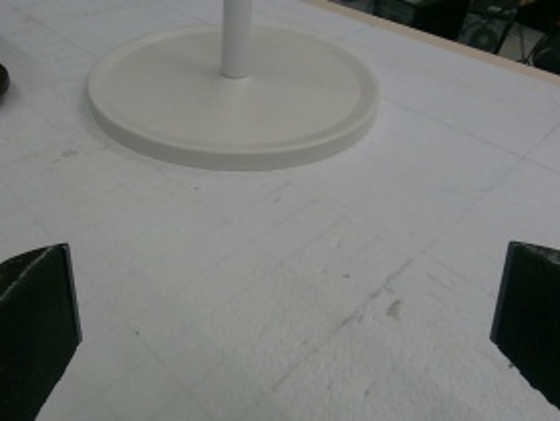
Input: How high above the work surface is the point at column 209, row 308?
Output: 0.000 meters
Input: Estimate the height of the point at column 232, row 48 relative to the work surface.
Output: 0.031 meters
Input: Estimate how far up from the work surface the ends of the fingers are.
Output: 0.065 meters
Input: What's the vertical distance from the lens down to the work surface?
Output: 0.148 meters
